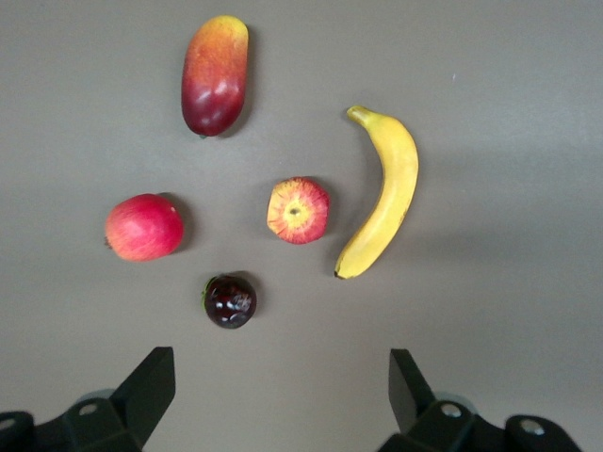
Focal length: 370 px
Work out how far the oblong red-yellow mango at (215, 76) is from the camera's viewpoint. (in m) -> Looks like 0.357 meters.
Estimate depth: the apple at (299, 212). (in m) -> Its depth is about 0.368 meters.
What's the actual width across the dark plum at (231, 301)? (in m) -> Around 0.060 meters, I'd say.
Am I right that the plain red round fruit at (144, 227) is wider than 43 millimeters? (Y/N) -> Y
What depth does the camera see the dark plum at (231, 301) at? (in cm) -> Looks like 40.4 centimeters.
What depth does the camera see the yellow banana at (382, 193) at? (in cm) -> Its depth is about 38.9 centimeters.
